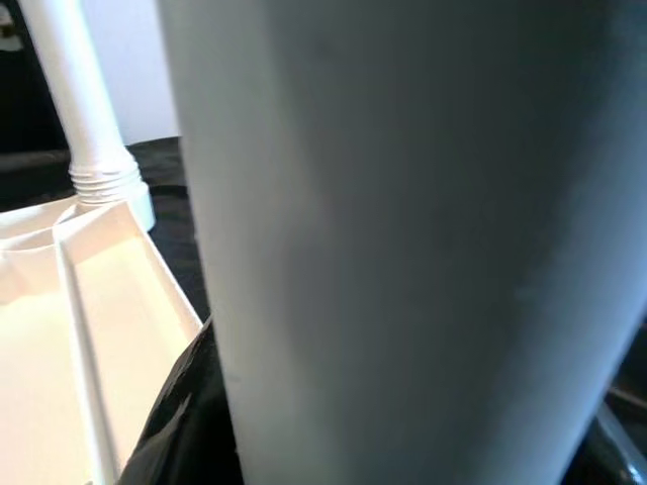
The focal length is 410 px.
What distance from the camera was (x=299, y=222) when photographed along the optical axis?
1.82 inches

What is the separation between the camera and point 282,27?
3.7cm

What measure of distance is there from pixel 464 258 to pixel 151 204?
34.7cm

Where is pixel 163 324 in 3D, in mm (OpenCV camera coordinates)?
(-87, 48, 222)

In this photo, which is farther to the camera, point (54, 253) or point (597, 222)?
point (54, 253)

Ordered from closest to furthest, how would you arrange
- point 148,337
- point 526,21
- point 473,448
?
point 526,21 → point 473,448 → point 148,337

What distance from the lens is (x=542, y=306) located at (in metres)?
0.048

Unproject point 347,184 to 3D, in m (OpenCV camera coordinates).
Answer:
(0.003, -0.006, 0.044)

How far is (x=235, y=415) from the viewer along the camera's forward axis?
2.50 inches

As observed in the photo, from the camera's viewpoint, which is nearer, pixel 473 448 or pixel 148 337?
pixel 473 448

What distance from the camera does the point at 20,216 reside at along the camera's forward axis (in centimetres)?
31.2

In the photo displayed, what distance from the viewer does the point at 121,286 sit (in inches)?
10.01

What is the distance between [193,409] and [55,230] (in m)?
0.282

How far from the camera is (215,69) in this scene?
3.9cm

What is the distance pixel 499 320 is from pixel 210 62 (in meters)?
0.042

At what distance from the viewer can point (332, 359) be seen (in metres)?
0.053

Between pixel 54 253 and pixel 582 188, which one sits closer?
pixel 582 188

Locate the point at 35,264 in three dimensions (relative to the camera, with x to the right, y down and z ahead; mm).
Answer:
(-186, 18, 266)

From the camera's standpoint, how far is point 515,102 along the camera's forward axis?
4.0 centimetres

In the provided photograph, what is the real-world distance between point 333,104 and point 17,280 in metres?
0.291

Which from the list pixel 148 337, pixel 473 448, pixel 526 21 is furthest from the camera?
pixel 148 337

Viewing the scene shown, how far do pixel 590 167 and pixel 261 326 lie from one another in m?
0.042
